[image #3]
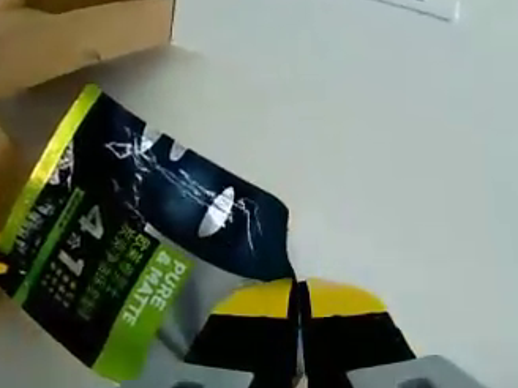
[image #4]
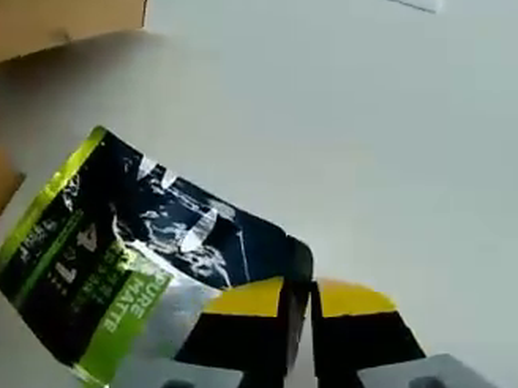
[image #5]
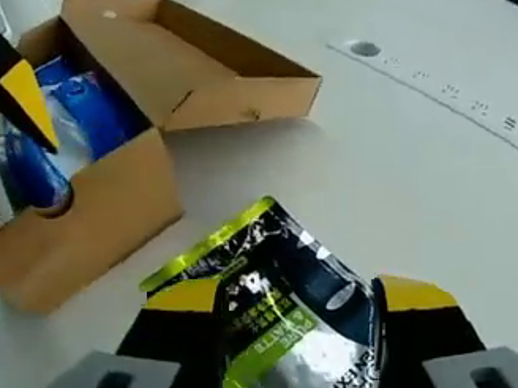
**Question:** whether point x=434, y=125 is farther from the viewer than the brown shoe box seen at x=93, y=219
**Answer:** yes

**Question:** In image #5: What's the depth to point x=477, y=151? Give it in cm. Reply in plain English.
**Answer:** Point x=477, y=151 lies at roughly 27.7 cm from the camera.

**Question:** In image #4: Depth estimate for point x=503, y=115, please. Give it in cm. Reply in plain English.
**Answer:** The distance from the camera to point x=503, y=115 is 17.4 cm.

